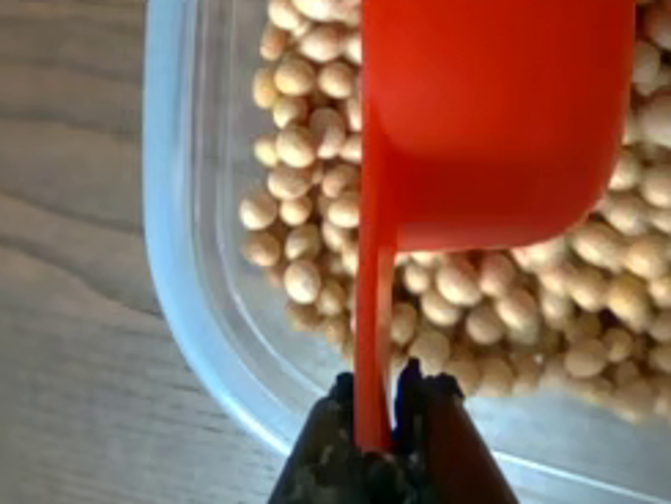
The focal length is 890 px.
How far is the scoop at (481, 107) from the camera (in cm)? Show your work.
Real size ≈ 2.9 cm
Opposite edges: (365, 105), (622, 110)
Apparent size = √((622 - 365)² + (110 - 105)²) = 257 px
Distance = focal length · real size / apparent size = 890 · 2.9 / 257 = 10.0 cm
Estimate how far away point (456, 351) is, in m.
0.14
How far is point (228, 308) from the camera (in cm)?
13.9
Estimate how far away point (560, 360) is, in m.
0.14
